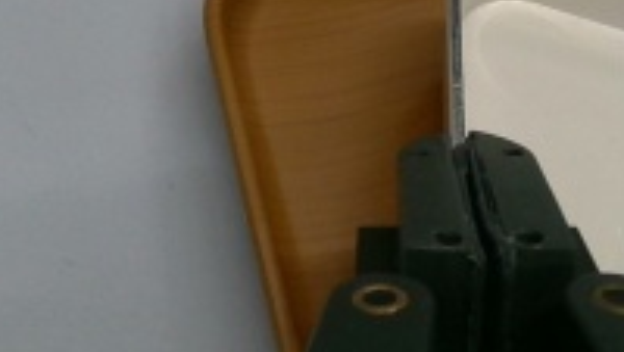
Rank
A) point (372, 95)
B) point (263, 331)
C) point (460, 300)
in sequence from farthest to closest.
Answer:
point (372, 95) > point (263, 331) > point (460, 300)

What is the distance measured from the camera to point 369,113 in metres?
0.142

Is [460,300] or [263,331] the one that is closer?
[460,300]

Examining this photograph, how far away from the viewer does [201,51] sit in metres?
0.143

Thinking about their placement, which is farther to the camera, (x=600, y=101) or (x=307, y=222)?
(x=600, y=101)

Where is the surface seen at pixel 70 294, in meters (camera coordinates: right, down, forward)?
(-0.040, 0.020, 0.118)

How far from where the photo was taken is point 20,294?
0.117m

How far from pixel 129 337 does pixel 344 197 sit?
46 millimetres

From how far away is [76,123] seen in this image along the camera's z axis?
0.131 metres

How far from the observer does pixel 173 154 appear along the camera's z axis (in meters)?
0.132

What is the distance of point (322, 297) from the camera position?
0.123 metres

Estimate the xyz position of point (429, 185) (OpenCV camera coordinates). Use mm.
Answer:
(16, 1, 92)

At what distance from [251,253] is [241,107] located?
0.029 meters

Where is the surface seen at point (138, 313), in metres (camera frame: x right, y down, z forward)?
(-0.029, 0.023, 0.119)

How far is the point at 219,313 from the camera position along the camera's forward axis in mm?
121

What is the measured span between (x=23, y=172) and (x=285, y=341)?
5.7cm

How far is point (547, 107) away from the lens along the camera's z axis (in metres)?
0.148

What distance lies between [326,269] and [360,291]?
0.052 m

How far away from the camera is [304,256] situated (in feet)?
0.414

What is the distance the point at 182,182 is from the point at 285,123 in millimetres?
23

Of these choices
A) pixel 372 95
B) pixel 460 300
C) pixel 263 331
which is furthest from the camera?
pixel 372 95

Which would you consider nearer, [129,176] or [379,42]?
[129,176]
